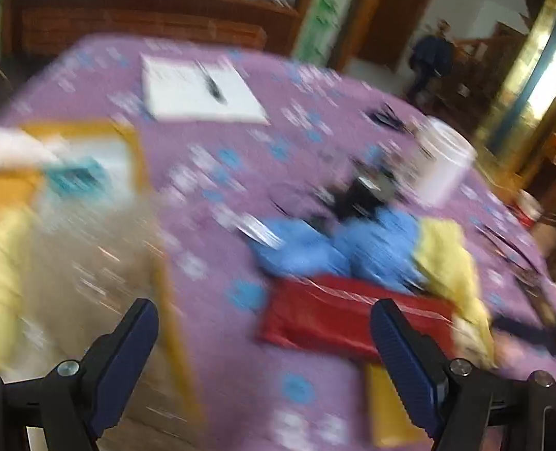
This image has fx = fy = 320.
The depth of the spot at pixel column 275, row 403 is 8 in.
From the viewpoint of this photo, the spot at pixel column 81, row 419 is 2 in away.
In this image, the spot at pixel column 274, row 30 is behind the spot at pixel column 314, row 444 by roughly 34 in.
